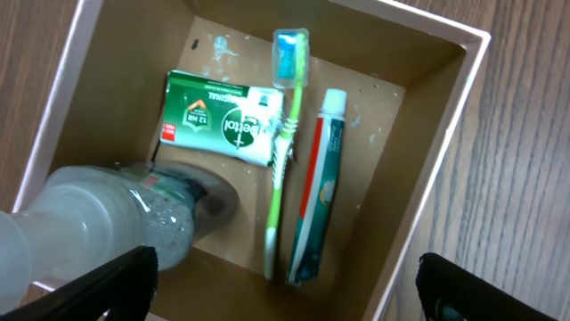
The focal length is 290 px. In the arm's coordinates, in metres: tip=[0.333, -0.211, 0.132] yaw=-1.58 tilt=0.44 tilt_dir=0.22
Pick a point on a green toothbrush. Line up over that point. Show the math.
Green toothbrush: at (289, 62)
Going straight down, the gripper lands at: (302, 204)
Gap right in the image ≈ -0.008 m
Gap up in the image ≈ 0.096 m
Image right, in the arm's axes = (cos(yaw), sin(yaw)) = (cos(-1.58), sin(-1.58)) = (-0.009, -1.000)
Image up, in the arm's axes = (-sin(yaw), cos(yaw)) = (1.000, -0.009)
Move = gap right * image right + gap up * image up = -0.008 * (-0.009, -1.000) + 0.096 * (1.000, -0.009) = (0.096, 0.007) m
New position = tip + move = (0.333, -0.211) + (0.096, 0.007) = (0.429, -0.204) m
Length of the move = sqrt(0.096^2 + 0.007^2) = 0.096 m
Lined up before the move (within 0.02 m)? 0.096 >= 0.02, so no
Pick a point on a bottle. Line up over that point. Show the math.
Bottle: at (103, 210)
Going straight down, the gripper lands at: (302, 204)
Gap right in the image ≈ -0.076 m
Gap up in the image ≈ 0.012 m (as if seen from straight overhead; perspective puts the point's pixel below the landing spot)
Image right, in the arm's axes = (cos(yaw), sin(yaw)) = (cos(-1.58), sin(-1.58)) = (-0.009, -1.000)
Image up, in the arm's axes = (-sin(yaw), cos(yaw)) = (1.000, -0.009)
Move = gap right * image right + gap up * image up = -0.076 * (-0.009, -1.000) + 0.012 * (1.000, -0.009) = (0.013, 0.076) m
New position = tip + move = (0.333, -0.211) + (0.013, 0.076) = (0.346, -0.135) m
Length of the move = sqrt(0.013^2 + 0.076^2) = 0.077 m
Lined up before the move (within 0.02 m)? 0.077 >= 0.02, so no
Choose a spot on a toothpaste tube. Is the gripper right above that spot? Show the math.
Toothpaste tube: at (321, 179)
Going straight down, the gripper lands at: (302, 204)
Gap right in the image ≈ 0.014 m
Gap up in the image ≈ 0.018 m
Image right, in the arm's axes = (cos(yaw), sin(yaw)) = (cos(-1.58), sin(-1.58)) = (-0.009, -1.000)
Image up, in the arm's axes = (-sin(yaw), cos(yaw)) = (1.000, -0.009)
Move = gap right * image right + gap up * image up = 0.014 * (-0.009, -1.000) + 0.018 * (1.000, -0.009) = (0.018, -0.014) m
New position = tip + move = (0.333, -0.211) + (0.018, -0.014) = (0.351, -0.225) m
Length of the move = sqrt(0.018^2 + (-0.014)^2) = 0.023 m
Lined up (within 0.02 m)? 0.023 >= 0.02, so no
